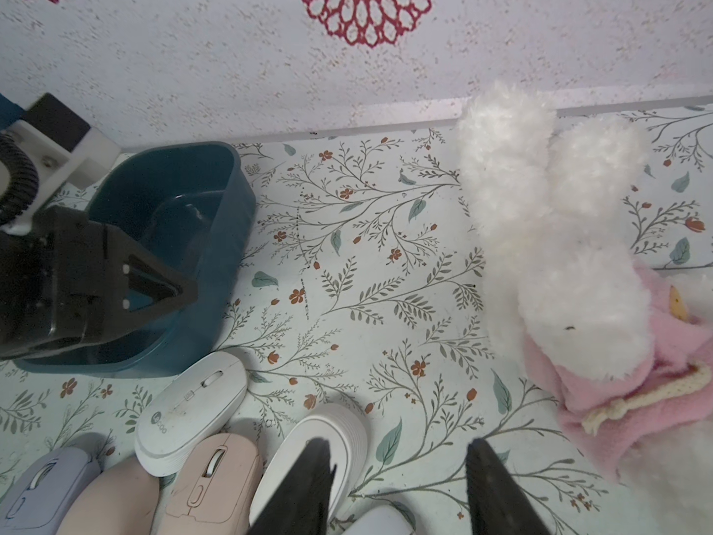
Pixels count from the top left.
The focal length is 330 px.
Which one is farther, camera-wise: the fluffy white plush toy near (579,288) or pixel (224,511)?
Pixel (224,511) is deeper.

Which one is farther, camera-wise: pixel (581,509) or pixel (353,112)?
Pixel (353,112) is deeper.

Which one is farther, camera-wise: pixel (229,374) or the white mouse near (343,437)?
Pixel (229,374) is deeper.

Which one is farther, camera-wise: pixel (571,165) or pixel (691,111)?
Pixel (691,111) is deeper.

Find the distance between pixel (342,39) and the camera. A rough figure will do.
Maybe 43 centimetres.

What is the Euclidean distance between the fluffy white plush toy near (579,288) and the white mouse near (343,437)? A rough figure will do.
Around 19 centimetres.

